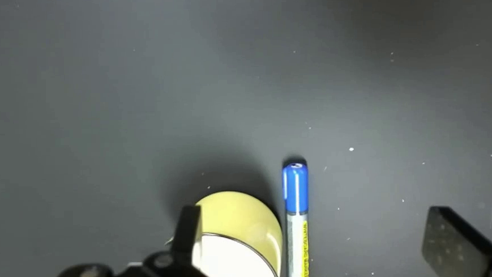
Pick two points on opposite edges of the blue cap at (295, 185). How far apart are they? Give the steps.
True size ~ 4.2 cm
Opposite edges: (295, 163), (295, 213)
Size in pixels = 213 - 163 = 50 px
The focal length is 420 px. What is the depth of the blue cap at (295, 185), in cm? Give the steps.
Depth = focal length * true size / size in pixels = 420 * 4.2 / 50 = 35.3 cm
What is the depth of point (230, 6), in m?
0.301
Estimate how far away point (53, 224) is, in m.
0.397
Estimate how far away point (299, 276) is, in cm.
36.3
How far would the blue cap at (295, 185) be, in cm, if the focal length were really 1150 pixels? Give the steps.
Depth = focal length * true size / size in pixels = 1150 * 4.2 / 50 = 96.6 cm
